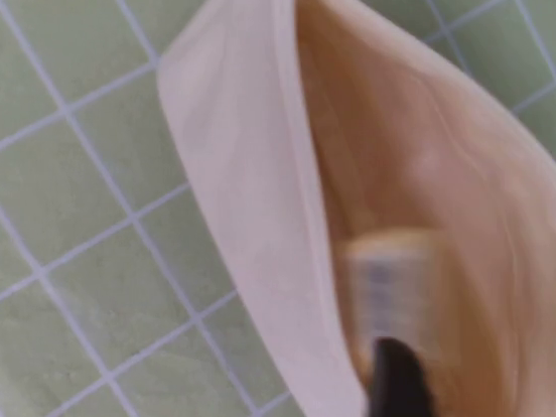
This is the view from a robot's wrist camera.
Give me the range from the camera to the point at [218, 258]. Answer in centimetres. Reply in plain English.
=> The distance between the lens and the point at [218, 258] is 24.9 cm.
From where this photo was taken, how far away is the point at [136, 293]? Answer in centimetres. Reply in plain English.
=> The estimated depth of the point at [136, 293] from the camera is 24.2 cm.
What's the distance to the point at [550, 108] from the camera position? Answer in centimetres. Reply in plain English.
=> The camera sees the point at [550, 108] at a depth of 30.1 cm.
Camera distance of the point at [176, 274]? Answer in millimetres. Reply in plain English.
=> Looking through the camera, the point at [176, 274] is about 247 mm away.
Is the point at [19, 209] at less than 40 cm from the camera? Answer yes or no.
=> Yes
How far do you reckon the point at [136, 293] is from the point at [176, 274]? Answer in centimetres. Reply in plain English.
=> Taking depth into account, the point at [136, 293] and the point at [176, 274] are 1.8 cm apart.
